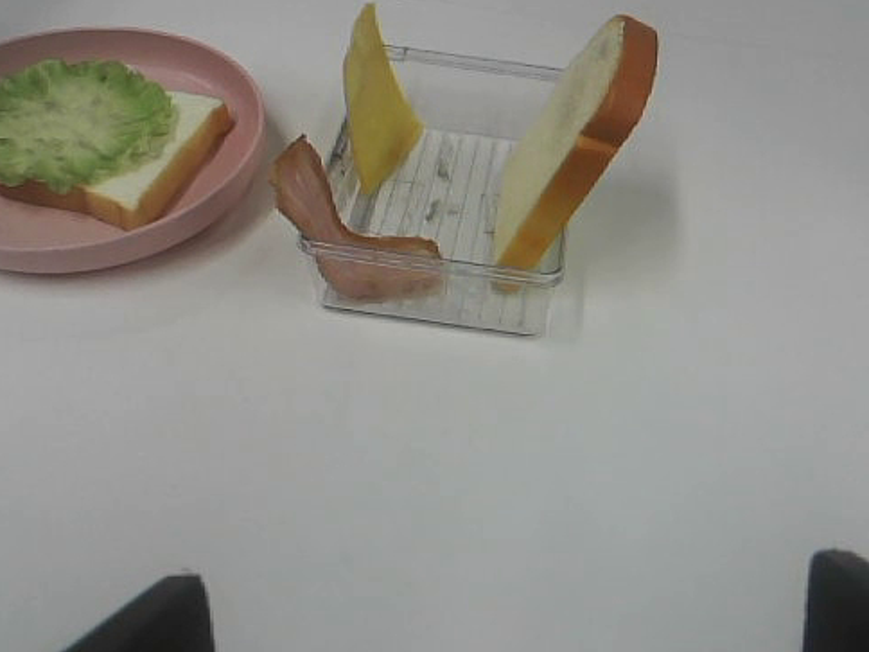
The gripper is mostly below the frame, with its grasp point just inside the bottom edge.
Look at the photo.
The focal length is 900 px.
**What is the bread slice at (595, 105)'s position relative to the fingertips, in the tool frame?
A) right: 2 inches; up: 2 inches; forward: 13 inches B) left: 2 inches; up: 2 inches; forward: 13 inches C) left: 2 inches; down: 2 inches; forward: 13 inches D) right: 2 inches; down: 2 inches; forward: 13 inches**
A) right: 2 inches; up: 2 inches; forward: 13 inches

